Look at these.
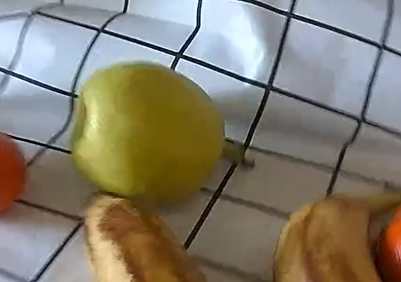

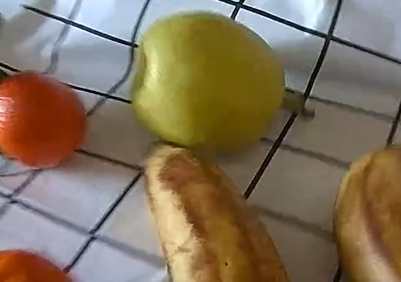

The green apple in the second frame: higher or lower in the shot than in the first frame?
higher

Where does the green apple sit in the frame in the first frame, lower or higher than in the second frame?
lower

